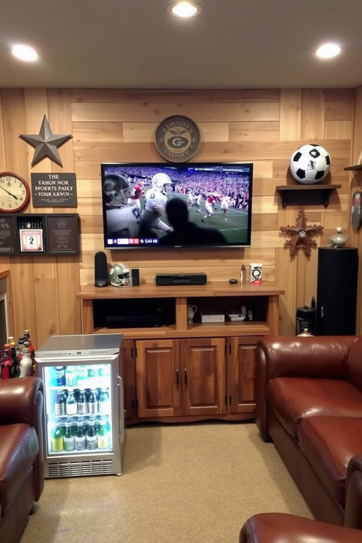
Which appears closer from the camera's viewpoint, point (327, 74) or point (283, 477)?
point (283, 477)

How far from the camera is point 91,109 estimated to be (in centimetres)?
330

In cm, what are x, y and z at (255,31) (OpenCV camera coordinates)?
(42, -135, 232)

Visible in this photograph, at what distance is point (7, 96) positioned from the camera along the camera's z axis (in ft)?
10.7

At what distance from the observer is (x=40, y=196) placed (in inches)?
132

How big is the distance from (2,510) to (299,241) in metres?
2.80

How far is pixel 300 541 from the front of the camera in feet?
3.97

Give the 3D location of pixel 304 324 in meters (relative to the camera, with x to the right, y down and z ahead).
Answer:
(1.01, 0.43, 3.36)

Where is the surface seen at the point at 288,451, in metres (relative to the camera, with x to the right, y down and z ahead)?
(0.63, 1.05, 2.40)

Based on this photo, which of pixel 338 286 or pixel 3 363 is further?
pixel 338 286

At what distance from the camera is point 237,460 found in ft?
8.65

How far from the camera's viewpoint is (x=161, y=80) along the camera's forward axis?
3098 millimetres

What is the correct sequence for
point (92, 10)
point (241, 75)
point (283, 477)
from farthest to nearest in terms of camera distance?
point (241, 75) > point (283, 477) > point (92, 10)

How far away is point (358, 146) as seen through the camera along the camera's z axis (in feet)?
11.0

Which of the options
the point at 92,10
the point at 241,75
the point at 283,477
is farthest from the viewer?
the point at 241,75

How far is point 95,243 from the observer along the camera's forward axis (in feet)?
11.3

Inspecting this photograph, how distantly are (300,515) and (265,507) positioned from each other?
0.19 meters

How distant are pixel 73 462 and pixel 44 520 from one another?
1.26ft

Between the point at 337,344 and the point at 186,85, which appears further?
the point at 186,85

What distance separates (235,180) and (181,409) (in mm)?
1841

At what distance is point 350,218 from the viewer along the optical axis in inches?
136

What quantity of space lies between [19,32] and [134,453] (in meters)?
2.65

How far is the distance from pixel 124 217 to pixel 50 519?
2.10m
